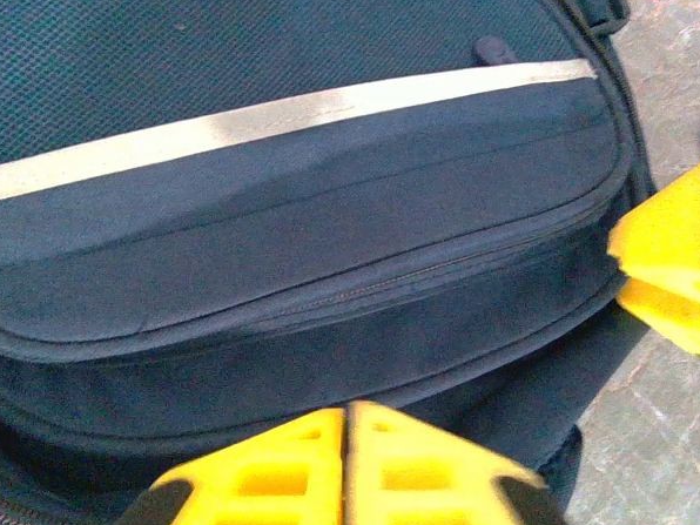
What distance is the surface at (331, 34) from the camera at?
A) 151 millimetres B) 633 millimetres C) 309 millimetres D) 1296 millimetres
A) 151 millimetres
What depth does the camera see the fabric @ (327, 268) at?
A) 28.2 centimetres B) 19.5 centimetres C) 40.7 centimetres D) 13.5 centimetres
D) 13.5 centimetres
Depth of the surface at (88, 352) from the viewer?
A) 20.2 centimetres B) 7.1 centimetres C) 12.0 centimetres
C) 12.0 centimetres
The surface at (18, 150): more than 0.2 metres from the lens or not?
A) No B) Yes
A) No
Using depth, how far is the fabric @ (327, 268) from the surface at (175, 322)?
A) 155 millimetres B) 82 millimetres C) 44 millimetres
C) 44 millimetres
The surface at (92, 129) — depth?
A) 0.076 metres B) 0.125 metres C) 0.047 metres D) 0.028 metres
B) 0.125 metres
